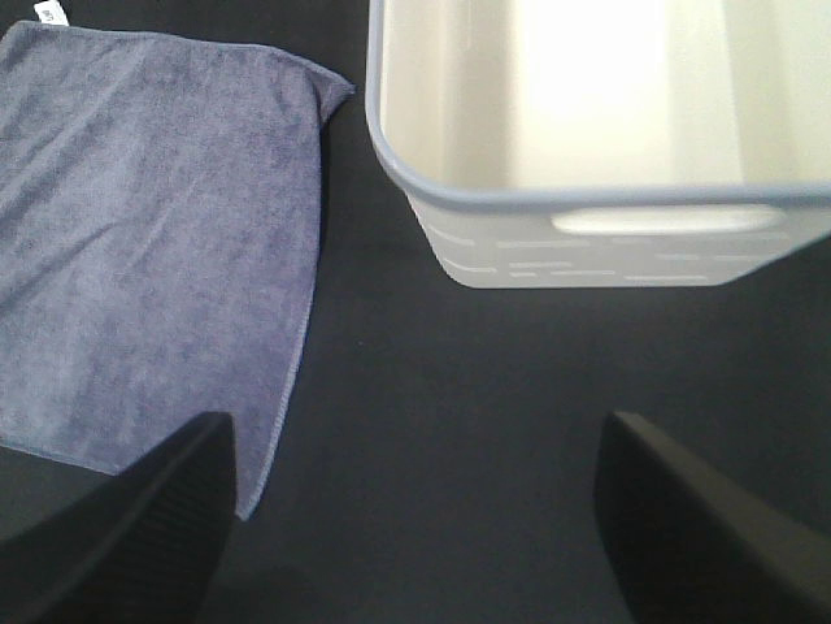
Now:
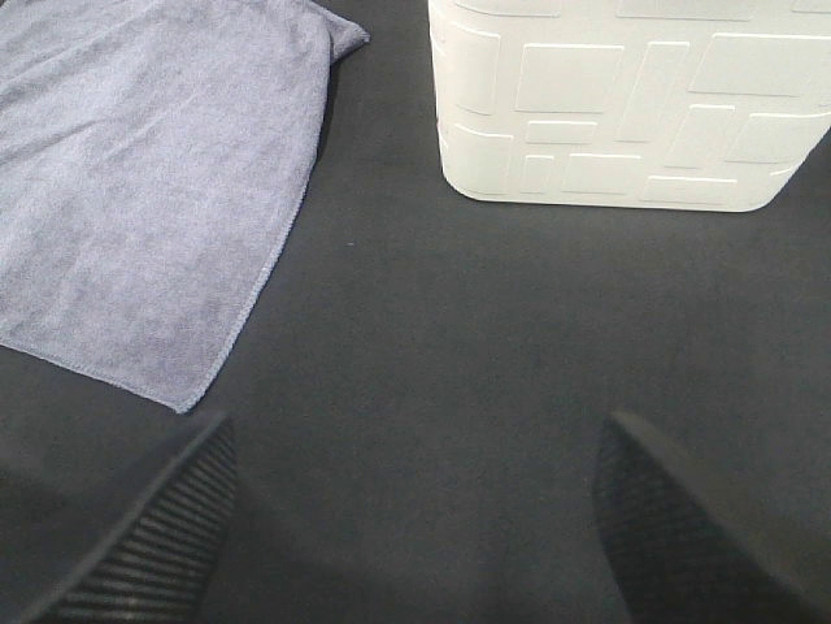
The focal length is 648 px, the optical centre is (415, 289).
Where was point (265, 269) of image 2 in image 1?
[290, 374]
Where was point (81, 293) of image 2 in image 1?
[141, 409]
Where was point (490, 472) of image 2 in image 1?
[495, 556]
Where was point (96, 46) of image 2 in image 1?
[91, 126]
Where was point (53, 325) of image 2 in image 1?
[127, 443]
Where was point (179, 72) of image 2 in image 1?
[176, 151]
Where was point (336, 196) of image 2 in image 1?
[344, 290]
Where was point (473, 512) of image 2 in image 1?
[483, 591]
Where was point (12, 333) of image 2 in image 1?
[95, 455]
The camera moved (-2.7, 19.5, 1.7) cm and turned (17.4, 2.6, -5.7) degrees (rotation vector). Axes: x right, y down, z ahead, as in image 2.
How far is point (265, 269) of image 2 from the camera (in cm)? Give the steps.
Same point in image 1: (290, 374)
Lens distortion: small
Corrected for the turn = (290, 374) rotated by (-17.4, -2.6, 5.7) degrees = (227, 575)
Shift in y = 575 - 269 = 306 px
Pixels from centre = 575 - 289 = 286 px
Depth = (focal length * move down - pixels from centre * move ahead) / shift = (648 * 19.5 - 286 * 1.7) / 306 = (12636 - 486.2) / 306 = 12149.8 / 306 = 39.7 cm
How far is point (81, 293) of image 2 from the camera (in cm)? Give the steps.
Same point in image 1: (141, 409)
Lens distortion: small
Corrected for the turn = (141, 409) rotated by (-17.4, -2.6, 5.7) degrees = (51, 602)
Shift in y = 602 - 293 = 309 px
Pixels from centre = 602 - 289 = 313 px
Depth = (focal length * move down - pixels from centre * move ahead) / shift = (648 * 19.5 - 313 * 1.7) / 309 = (12636 - 532.1) / 309 = 12103.9 / 309 = 39.2 cm
